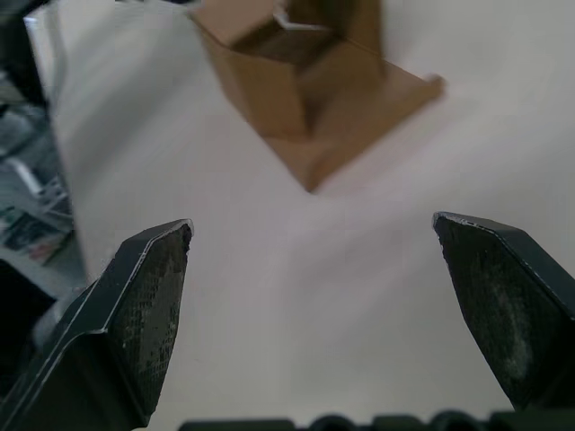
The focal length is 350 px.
Operator: how far past pixel (525,316) is pixel (357,150), depth-wise
(Unit: inches) No need to be exact. Tell me briefly.
Robot: Pixel (357,150) is farther by 5 in.
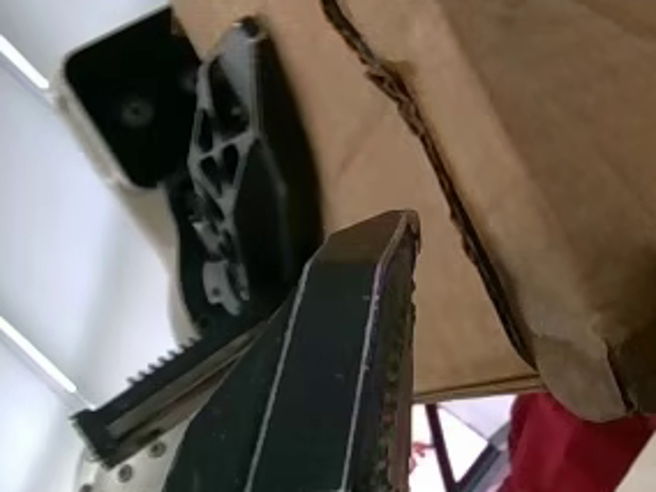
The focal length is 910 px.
Operator: how far past pixel (507,215) is pixel (128,188), depth-wise
(Unit: inches) No need to be exact. Tell me briefly.
Robot: Pixel (128,188) is farther by 5 in.
